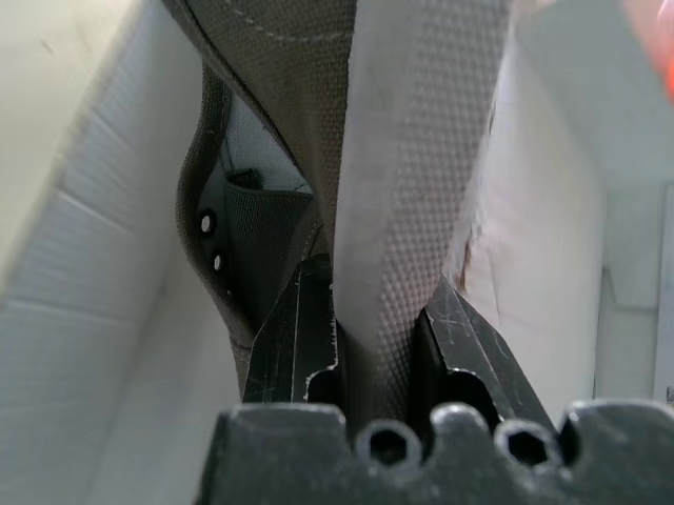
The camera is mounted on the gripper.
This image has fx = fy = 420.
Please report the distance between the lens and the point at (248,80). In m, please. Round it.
Estimated at 0.08 meters.
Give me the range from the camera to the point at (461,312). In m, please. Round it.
It's 0.07 meters away.
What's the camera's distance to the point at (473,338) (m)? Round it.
About 0.06 meters from the camera.
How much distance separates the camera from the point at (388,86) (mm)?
I'd estimate 64 millimeters.
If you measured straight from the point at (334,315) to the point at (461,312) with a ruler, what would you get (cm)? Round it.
I'd say 2 centimeters.
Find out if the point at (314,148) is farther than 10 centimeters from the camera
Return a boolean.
False
